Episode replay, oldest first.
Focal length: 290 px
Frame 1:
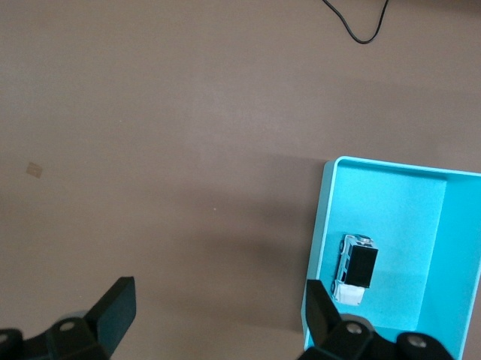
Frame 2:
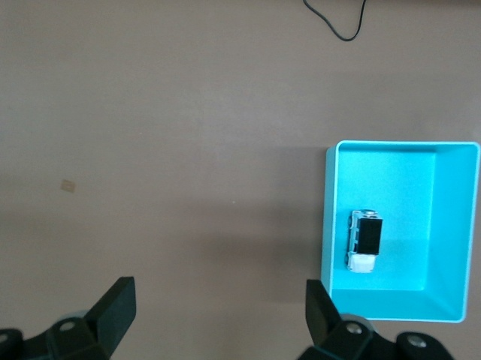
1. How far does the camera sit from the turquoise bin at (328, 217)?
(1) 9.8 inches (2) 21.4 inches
2
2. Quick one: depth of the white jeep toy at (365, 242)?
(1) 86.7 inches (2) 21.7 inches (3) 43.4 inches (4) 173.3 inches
2
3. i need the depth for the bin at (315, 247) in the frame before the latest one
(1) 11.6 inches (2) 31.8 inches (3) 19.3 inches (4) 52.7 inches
3
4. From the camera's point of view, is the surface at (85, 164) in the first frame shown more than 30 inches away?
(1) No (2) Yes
1
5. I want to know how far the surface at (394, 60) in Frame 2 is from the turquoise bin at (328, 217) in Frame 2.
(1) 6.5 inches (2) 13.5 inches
2
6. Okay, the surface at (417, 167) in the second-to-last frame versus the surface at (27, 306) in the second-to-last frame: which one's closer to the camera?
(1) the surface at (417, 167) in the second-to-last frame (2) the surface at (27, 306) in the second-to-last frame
1
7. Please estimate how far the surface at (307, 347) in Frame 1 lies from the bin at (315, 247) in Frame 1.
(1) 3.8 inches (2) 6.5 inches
2
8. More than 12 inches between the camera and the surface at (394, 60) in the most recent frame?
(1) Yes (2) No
1
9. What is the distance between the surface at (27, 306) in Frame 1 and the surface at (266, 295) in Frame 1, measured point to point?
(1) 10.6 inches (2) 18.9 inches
2
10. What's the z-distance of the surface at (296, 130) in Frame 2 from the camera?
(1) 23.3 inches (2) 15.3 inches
1
